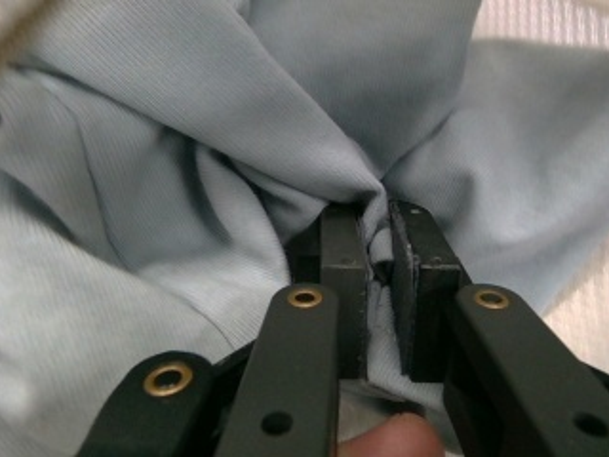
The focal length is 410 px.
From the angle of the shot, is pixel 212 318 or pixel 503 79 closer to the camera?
pixel 212 318

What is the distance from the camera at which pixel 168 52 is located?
0.088 m

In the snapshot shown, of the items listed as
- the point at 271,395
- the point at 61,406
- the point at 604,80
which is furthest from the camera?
the point at 604,80

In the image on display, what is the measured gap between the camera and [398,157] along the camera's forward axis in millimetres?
111

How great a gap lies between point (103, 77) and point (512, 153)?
0.109 m

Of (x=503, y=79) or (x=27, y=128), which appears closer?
(x=27, y=128)

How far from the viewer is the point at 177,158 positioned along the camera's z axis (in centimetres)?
10.1

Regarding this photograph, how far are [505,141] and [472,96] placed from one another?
1.8 centimetres

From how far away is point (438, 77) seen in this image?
0.102m

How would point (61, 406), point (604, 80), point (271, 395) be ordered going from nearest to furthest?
point (271, 395)
point (61, 406)
point (604, 80)

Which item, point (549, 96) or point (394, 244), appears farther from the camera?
point (549, 96)

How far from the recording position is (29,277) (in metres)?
0.091

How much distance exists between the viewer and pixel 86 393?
8.8 centimetres

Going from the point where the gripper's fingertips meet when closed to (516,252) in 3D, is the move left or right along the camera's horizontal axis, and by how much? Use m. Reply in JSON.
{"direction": "right", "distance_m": 0.037}

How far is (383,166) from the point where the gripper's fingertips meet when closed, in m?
0.019

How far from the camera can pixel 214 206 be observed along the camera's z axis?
0.333ft

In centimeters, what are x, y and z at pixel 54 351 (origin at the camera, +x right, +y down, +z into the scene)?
(-5.1, 2.5, 8.8)

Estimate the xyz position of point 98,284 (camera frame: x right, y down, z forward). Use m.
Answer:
(-0.044, 0.012, 0.092)

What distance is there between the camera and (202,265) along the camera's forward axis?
10.0 cm

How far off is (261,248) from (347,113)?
0.040m

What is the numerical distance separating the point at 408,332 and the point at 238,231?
45 mm

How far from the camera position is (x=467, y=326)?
64 millimetres

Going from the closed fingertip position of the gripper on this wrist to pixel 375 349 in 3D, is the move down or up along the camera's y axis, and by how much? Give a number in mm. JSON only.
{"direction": "down", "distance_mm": 23}

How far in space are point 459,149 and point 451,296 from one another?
5.1 centimetres

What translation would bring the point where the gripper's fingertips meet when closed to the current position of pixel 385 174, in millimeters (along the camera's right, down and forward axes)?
(5, -17, 3)

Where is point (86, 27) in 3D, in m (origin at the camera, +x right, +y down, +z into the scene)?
(-0.044, -0.041, 0.087)
